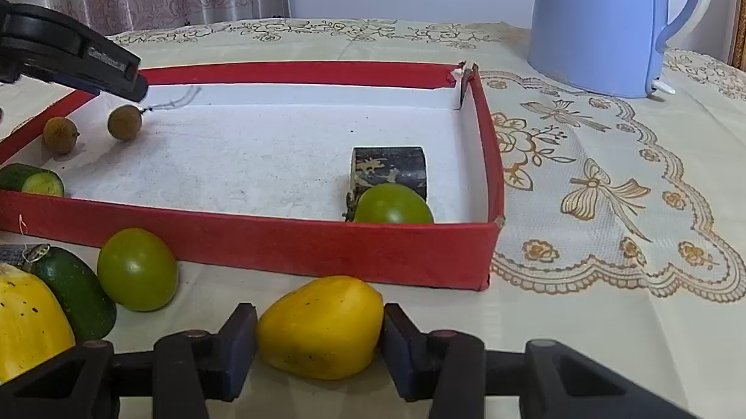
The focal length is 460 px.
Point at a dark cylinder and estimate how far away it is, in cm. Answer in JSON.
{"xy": [389, 169], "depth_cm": 20.4}
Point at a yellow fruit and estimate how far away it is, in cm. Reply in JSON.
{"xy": [323, 334], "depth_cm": 12.8}
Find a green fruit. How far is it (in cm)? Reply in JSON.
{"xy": [393, 207], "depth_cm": 18.1}
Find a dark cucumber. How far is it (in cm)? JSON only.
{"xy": [72, 290], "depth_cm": 15.8}
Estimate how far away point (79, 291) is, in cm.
16.0
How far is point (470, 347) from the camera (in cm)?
8.7
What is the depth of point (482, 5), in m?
1.048
